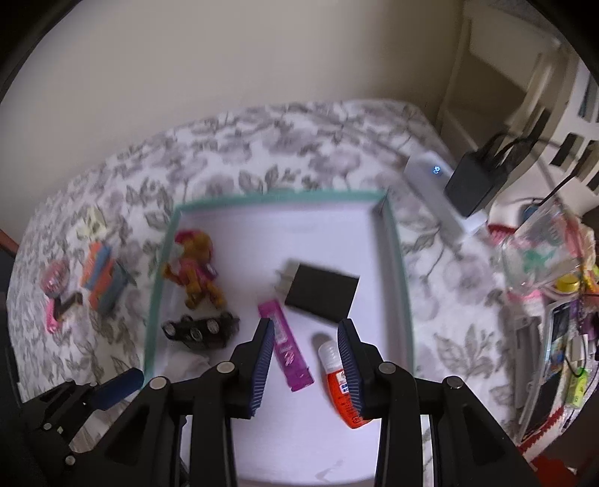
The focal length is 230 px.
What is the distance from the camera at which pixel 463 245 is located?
21.7cm

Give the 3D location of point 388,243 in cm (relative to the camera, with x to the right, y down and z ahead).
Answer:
(8.3, -2.0, 21.5)

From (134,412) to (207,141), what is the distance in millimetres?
377

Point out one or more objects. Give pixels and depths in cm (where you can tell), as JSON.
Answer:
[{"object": "black wall charger", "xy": [322, 296], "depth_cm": 17.6}, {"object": "pink tube", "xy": [286, 345], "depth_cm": 17.8}, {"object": "orange bottle", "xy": [343, 386]}]

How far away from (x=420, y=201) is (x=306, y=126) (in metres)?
0.203

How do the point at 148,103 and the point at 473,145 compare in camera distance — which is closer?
the point at 473,145

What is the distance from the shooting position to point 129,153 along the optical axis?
0.343 m

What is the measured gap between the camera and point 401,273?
0.184 metres

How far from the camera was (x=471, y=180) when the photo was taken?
162 millimetres

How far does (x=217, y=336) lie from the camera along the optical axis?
0.545 ft

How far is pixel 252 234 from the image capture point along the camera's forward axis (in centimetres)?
23.4

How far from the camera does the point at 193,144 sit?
12.41 inches

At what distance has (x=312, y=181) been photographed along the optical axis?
0.261 m

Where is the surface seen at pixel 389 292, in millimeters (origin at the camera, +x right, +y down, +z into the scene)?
(78, 26, 200)

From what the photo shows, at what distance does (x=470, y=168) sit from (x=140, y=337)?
373 mm

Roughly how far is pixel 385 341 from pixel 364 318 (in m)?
0.029

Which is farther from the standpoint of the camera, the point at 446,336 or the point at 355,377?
the point at 446,336

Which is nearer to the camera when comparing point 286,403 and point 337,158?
point 286,403
